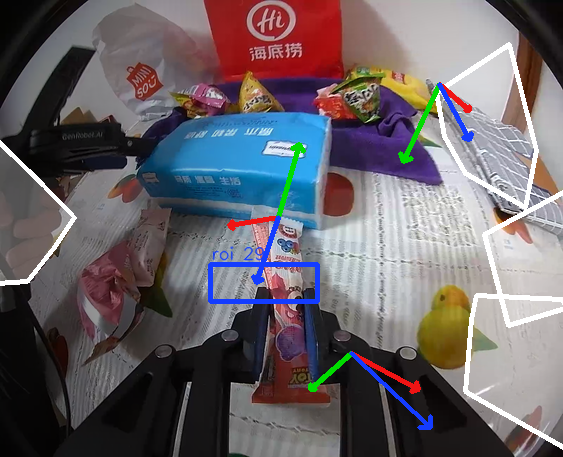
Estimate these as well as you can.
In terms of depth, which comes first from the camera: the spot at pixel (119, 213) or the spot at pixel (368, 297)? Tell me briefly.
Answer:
I'd say the spot at pixel (368, 297).
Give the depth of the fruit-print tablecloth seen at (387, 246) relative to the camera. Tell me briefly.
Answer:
Looks like 6.0 in.
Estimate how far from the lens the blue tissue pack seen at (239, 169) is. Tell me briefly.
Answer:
I'd say 5.1 in.
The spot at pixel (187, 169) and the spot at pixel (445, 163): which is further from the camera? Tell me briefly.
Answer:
The farther one is the spot at pixel (445, 163).
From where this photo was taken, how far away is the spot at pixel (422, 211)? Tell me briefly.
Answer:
Its depth is about 6.5 in.
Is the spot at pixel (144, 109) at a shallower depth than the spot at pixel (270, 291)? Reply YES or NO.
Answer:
NO.
